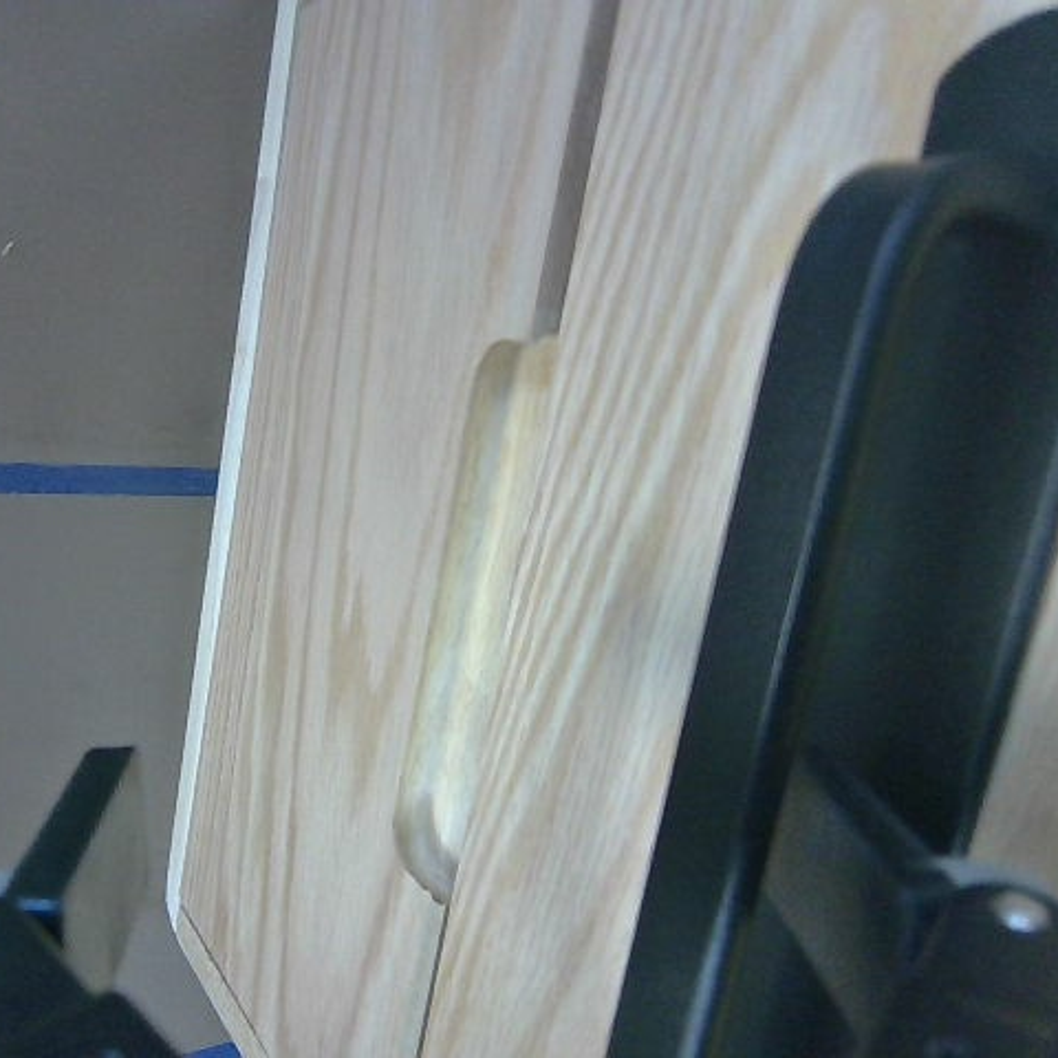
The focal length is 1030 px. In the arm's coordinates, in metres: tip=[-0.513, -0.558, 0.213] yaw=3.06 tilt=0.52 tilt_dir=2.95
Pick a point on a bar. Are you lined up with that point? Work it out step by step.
Bar: pixel (856, 508)
Spot straight below the gripper: (105, 502)
Offset right in the picture ~ 0.025 m
Offset up in the picture ~ 0.049 m
Picture right, in the arm's axes = (cos(yaw), sin(yaw)) = (cos(3.06), sin(3.06)) = (-0.997, 0.082)
Picture up, in the arm's axes = (-sin(yaw), cos(yaw)) = (-0.082, -0.997)
Move = offset right * picture right + offset up * picture up = 0.025 * (-0.997, 0.082) + 0.049 * (-0.082, -0.997) = (-0.029, -0.047) m
Target = tip + move = (-0.513, -0.558) + (-0.029, -0.047) = (-0.542, -0.605) m
Distance to move = sqrt((-0.029)**2 + (-0.047)**2) = 0.055 m
Lined up (within 0.02 m)? 0.055 >= 0.02, so no
